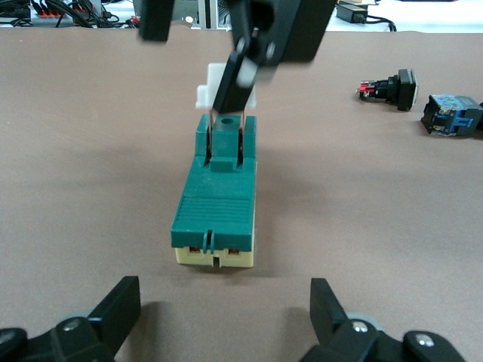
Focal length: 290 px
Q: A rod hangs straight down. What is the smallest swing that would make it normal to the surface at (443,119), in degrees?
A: 89
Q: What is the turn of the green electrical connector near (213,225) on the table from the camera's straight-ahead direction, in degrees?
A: 3
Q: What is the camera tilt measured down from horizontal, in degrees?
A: 38
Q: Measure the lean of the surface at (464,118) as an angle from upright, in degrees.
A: 6
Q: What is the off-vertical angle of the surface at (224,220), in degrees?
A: 86
